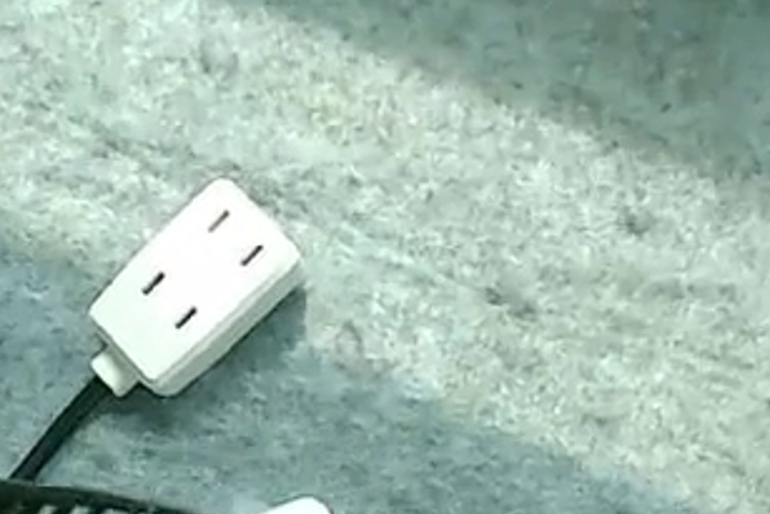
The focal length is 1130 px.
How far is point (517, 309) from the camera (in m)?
0.290
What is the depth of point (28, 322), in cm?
29.3
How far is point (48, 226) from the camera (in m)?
0.297
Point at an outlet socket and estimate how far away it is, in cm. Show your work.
Location: (196, 284)
Edges: (105, 380), (270, 215)
Size in pixels = √((270 - 105)² + (380 - 215)²) = 233 px
Actual size ≈ 5.7 cm
Depth = focal length · actual size / size in pixels = 1130 · 5.7 / 233 = 27.6 cm
